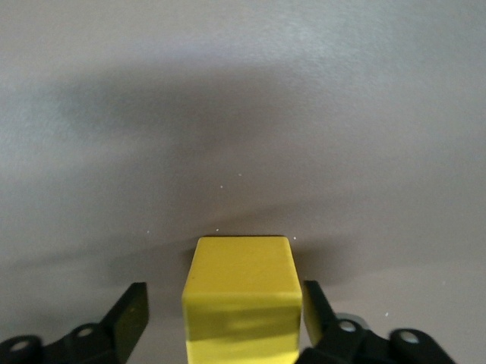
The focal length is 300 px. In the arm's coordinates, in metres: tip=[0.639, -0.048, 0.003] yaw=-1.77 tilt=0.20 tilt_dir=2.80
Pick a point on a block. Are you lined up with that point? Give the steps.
Block: pixel (241, 291)
Spot straight below the gripper: (225, 289)
Gap right in the image ~ 0.010 m
Gap up in the image ~ 0.020 m
Image right, in the arm's axes = (cos(yaw), sin(yaw)) = (cos(-1.77), sin(-1.77)) = (-0.198, -0.980)
Image up, in the arm's axes = (-sin(yaw), cos(yaw)) = (0.980, -0.198)
Move = gap right * image right + gap up * image up = 0.010 * (-0.198, -0.980) + 0.020 * (0.980, -0.198) = (0.018, -0.014) m
Target = tip + move = (0.639, -0.048) + (0.018, -0.014) = (0.657, -0.062) m
Distance to move = sqrt(0.018**2 + (-0.014)**2) = 0.023 m
Lined up (within 0.02 m)? 0.023 >= 0.02, so no
